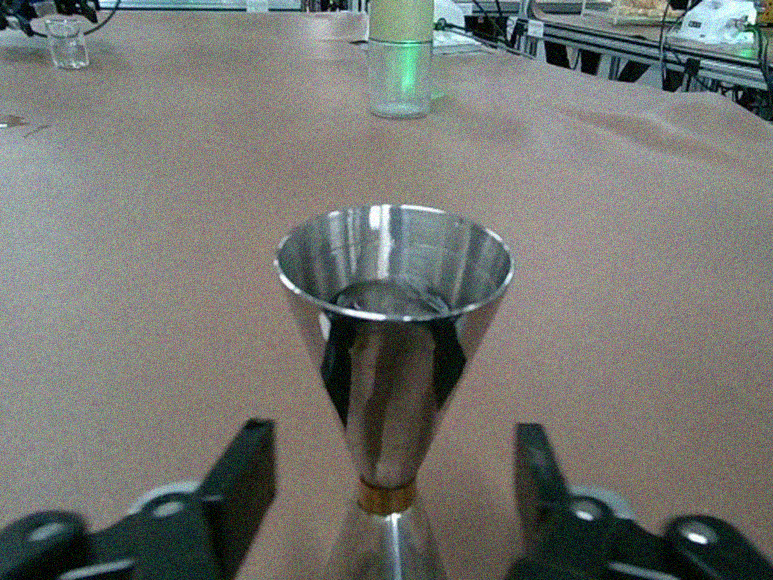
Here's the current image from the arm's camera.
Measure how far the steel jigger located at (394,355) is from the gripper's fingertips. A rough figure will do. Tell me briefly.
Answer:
Looks like 7 centimetres.
